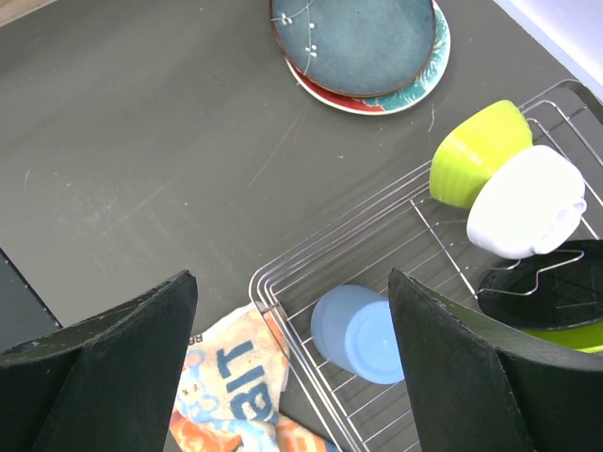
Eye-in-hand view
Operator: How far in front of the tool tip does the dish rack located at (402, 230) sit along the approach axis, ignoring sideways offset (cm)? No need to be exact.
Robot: About 21cm.
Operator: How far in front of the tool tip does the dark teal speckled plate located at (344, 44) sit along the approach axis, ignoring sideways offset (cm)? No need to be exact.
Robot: About 40cm.
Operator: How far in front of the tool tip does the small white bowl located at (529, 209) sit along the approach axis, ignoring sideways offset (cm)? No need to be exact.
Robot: About 13cm.
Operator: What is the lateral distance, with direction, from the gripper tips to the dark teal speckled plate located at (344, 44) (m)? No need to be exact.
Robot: Right: 0.06m.
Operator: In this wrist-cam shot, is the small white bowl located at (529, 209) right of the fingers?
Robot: Yes.
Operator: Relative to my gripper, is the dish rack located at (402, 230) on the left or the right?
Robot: Right.
